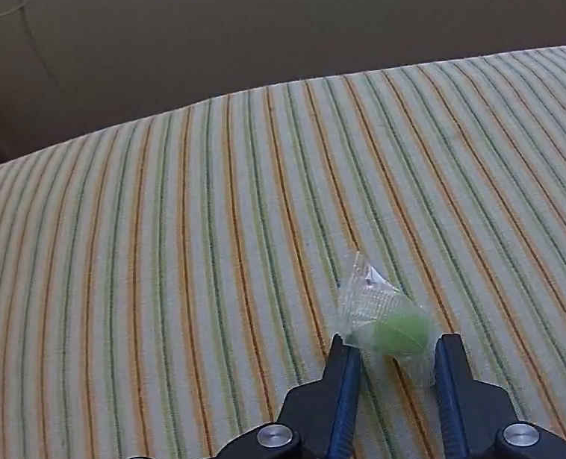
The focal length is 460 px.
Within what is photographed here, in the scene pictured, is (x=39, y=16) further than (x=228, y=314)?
Yes

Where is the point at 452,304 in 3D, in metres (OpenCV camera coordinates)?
(0.051, 0.023, 0.131)

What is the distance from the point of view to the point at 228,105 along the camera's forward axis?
21.2 cm

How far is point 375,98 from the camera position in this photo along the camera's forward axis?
0.20 meters

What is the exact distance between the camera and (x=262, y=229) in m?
0.16

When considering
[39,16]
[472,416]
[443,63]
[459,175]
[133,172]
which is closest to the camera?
[472,416]

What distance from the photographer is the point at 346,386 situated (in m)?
0.10

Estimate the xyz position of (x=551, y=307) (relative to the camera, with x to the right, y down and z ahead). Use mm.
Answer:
(82, 25, 124)

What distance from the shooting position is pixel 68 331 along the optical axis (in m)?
0.14

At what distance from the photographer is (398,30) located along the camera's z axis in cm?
52.6

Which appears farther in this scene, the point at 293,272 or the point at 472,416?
the point at 293,272

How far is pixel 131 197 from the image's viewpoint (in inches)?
7.07

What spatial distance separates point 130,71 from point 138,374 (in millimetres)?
456

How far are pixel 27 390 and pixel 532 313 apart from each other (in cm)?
16.8

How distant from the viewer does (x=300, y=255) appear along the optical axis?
151 millimetres

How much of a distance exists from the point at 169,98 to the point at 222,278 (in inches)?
17.50

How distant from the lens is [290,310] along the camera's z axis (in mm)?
139

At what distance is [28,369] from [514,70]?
0.25 m

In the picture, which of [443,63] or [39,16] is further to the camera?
[39,16]

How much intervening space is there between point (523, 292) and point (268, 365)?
82 millimetres

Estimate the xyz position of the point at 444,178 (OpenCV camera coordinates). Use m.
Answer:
(0.060, -0.019, 0.163)

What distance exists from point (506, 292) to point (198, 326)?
0.10 m

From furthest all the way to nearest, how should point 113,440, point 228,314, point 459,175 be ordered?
point 459,175, point 228,314, point 113,440
